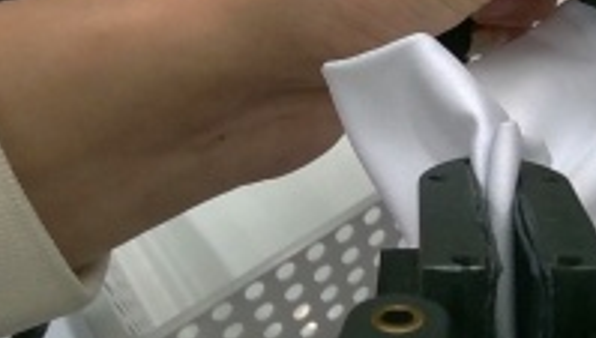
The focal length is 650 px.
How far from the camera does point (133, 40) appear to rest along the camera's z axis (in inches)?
5.57

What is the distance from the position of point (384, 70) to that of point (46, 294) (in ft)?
0.316

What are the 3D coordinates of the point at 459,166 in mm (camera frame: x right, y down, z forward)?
(27, 0, 108)

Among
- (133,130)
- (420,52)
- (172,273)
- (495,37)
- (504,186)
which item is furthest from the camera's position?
(172,273)

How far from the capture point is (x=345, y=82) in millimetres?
135

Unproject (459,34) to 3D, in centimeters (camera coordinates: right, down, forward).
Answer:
(4.7, -3.9, 18.5)

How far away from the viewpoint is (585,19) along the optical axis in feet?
0.632

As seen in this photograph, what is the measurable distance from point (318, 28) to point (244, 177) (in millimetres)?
49

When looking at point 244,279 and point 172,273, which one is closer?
point 244,279

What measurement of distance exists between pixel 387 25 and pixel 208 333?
17.0 cm

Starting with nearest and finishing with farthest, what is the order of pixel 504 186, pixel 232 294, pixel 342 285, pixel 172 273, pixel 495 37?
pixel 504 186 → pixel 495 37 → pixel 232 294 → pixel 342 285 → pixel 172 273

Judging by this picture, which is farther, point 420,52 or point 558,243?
point 420,52

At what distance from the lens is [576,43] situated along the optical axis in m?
0.190

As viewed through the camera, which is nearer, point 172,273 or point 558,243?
point 558,243

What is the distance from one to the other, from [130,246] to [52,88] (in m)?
0.273

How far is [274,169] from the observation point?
174 millimetres

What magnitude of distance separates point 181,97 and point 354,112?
0.038 meters

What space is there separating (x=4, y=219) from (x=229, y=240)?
232 mm

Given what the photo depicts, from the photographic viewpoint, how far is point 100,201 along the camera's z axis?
16.1cm

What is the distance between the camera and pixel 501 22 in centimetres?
18.5

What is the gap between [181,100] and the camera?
0.147 m

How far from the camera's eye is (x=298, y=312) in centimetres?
29.8

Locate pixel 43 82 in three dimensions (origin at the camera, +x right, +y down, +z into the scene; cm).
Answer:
(-5.0, -1.8, 14.4)
